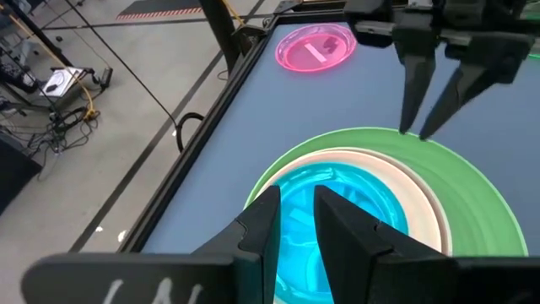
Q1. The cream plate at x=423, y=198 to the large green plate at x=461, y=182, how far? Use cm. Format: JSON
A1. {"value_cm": 4.4}

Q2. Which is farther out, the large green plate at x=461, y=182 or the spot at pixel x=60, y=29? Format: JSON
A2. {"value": "spot at pixel x=60, y=29"}

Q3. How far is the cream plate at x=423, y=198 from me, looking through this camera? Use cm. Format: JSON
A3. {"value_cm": 26.4}

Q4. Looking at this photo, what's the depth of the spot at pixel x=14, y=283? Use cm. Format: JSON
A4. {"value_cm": 149.3}

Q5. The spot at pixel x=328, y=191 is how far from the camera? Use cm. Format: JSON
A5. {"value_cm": 9.9}

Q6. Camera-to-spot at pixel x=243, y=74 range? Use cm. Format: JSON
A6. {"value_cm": 56.1}

